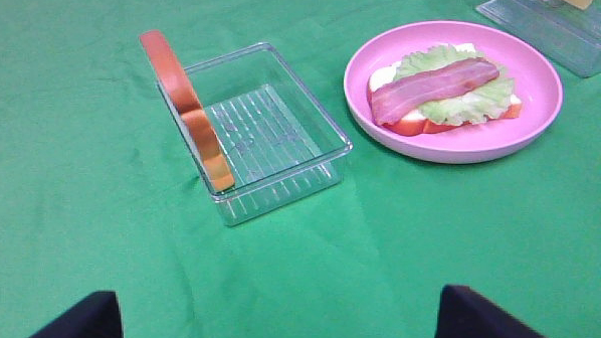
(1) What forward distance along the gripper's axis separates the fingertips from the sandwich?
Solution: 38.4 centimeters
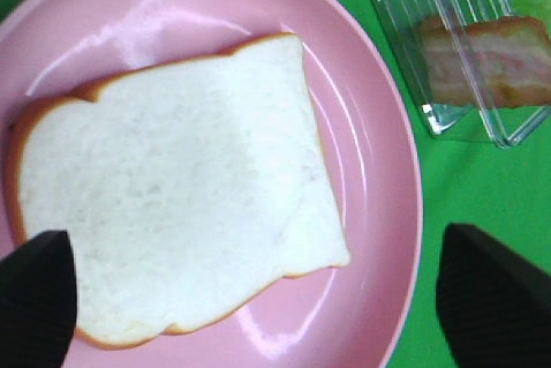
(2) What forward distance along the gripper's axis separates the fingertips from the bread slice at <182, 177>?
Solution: 9.5 centimeters
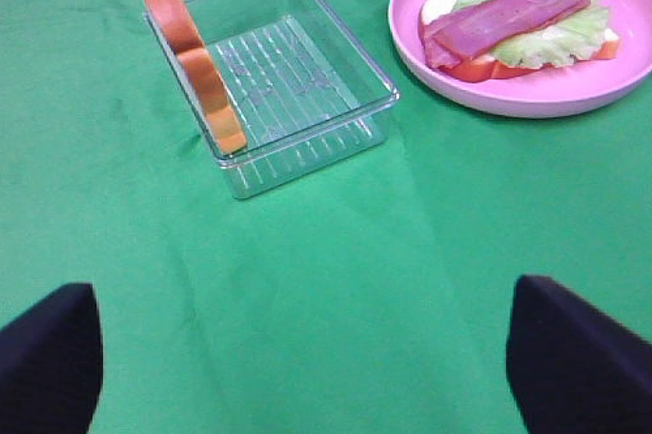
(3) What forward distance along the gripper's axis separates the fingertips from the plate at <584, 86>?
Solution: 36.7 centimeters
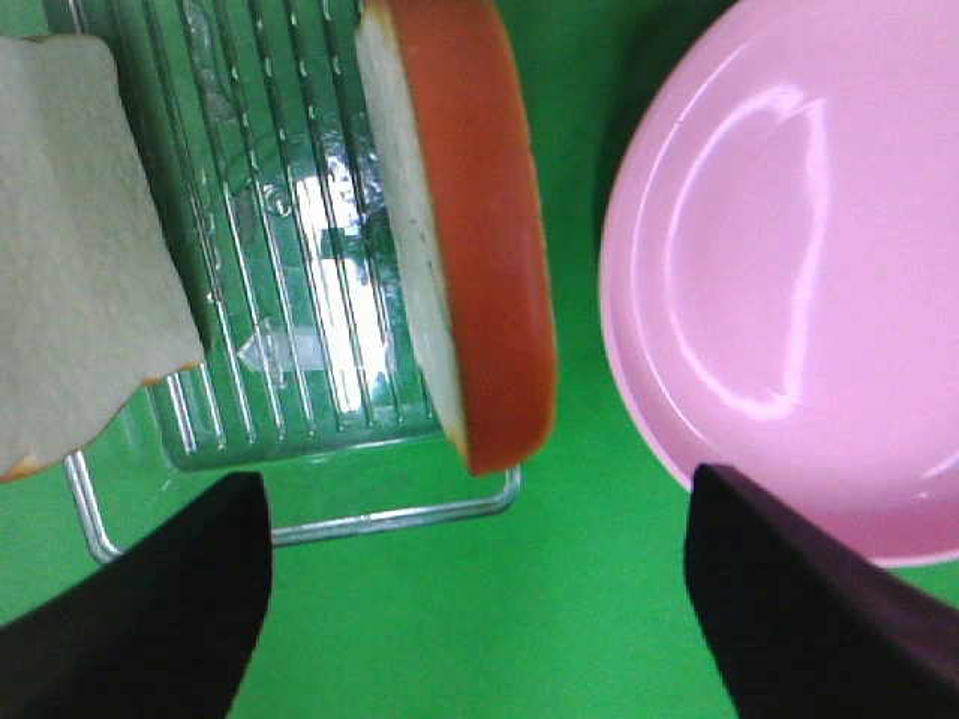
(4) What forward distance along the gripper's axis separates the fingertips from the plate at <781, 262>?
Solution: 14.8 centimeters
